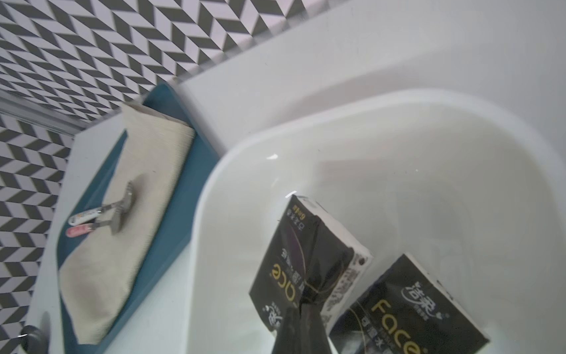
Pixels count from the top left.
<question>Which of the two, pixel (50, 310) or pixel (104, 39), is further from the camera?</question>
<answer>pixel (50, 310)</answer>
<question>Which of the two, pixel (36, 102) or pixel (479, 289), is further from the camera?</question>
<answer>pixel (36, 102)</answer>
<question>Which of the two, pixel (35, 155) or pixel (308, 16), is further from the camera?</question>
<answer>pixel (35, 155)</answer>
<question>How much distance separates the camera from pixel (181, 274) (cm)?</question>
<answer>21.5 cm</answer>
<question>how far is it pixel (36, 102) to pixel (479, 289)
(in cm)</question>
<answer>63.7 cm</answer>
